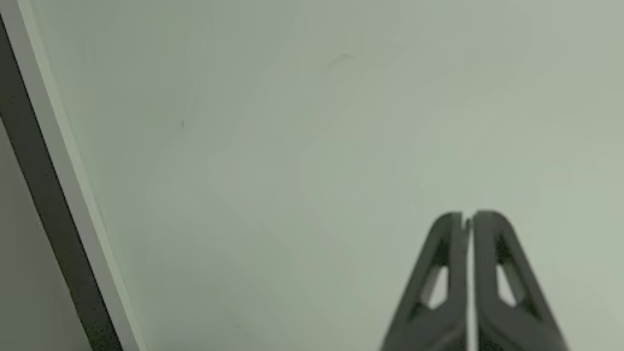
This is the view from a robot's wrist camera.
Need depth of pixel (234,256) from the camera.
It's roughly 75.4 centimetres from the lens.
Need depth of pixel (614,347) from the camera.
It's roughly 69.8 centimetres from the lens.
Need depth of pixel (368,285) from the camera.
It's roughly 73.2 centimetres from the lens.
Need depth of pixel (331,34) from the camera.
It's roughly 59.2 centimetres from the lens.
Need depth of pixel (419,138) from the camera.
It's roughly 62.2 centimetres from the lens.
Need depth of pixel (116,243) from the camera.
It's roughly 78.4 centimetres from the lens.
